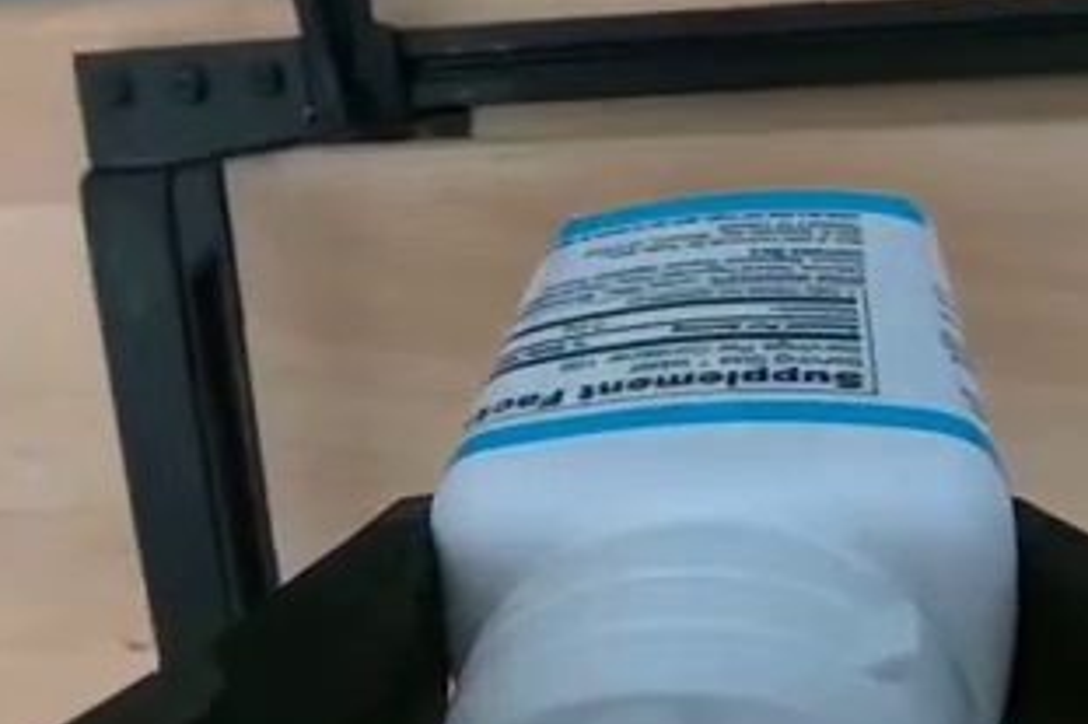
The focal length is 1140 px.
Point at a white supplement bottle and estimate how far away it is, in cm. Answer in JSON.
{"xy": [722, 515], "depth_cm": 7.8}
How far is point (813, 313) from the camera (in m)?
0.096
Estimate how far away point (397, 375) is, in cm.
30.6
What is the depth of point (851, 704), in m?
0.067
